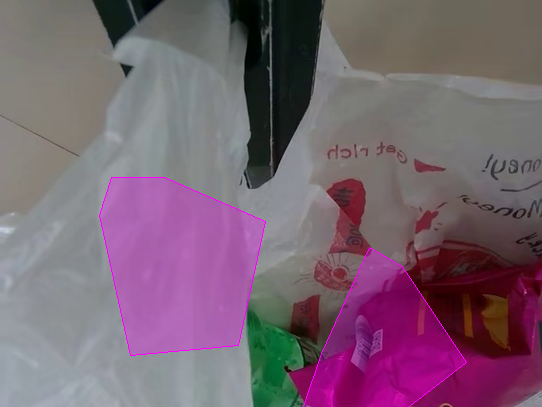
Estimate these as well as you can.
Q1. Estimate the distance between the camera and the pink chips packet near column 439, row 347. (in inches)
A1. Roughly 5.8 inches from the viewpoint.

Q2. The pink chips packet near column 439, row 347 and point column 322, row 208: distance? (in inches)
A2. roughly 3.2 inches

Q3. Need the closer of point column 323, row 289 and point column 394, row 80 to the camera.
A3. Going with point column 394, row 80.

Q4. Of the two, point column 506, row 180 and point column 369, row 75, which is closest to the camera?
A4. It's point column 369, row 75.

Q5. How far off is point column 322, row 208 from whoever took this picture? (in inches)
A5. Roughly 5.7 inches from the viewpoint.

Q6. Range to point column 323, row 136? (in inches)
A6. Estimated at 4.9 inches.

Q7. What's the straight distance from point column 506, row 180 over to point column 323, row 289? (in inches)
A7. approx 4.1 inches

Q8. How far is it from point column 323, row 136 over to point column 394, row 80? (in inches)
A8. approx 1.2 inches

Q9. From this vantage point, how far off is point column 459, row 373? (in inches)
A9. 5.4 inches from the camera.

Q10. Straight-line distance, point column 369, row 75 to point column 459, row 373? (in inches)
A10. Estimated: 4.9 inches.

